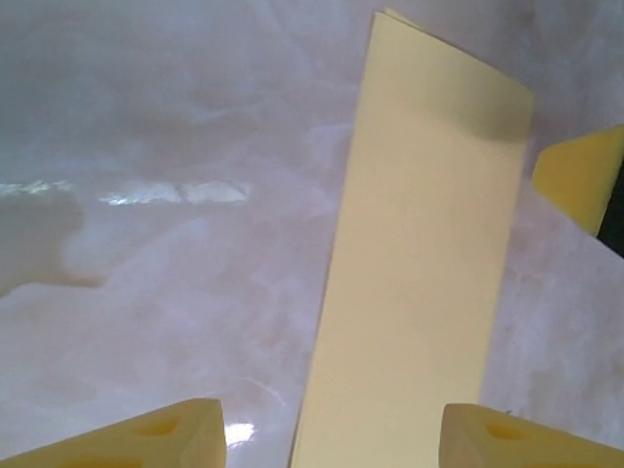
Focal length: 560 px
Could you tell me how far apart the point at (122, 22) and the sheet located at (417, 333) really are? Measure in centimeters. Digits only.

14.8

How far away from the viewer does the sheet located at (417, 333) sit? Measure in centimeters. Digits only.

21.6

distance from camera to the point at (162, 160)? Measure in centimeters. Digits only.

14.8

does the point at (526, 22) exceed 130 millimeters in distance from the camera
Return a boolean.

True

